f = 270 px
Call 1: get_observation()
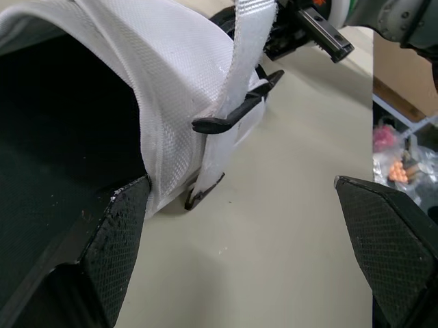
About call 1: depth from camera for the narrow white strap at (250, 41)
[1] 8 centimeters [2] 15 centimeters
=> [1]
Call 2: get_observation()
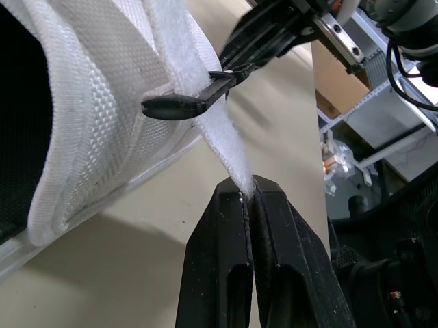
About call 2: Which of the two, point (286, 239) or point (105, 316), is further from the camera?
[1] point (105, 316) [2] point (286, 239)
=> [1]
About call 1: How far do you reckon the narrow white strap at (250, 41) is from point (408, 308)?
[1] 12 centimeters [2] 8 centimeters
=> [2]
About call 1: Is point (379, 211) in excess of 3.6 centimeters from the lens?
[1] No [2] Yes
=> [2]
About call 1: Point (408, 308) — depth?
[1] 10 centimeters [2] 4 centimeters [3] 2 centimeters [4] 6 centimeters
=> [4]
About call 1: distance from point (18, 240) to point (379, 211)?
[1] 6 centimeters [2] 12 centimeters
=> [2]
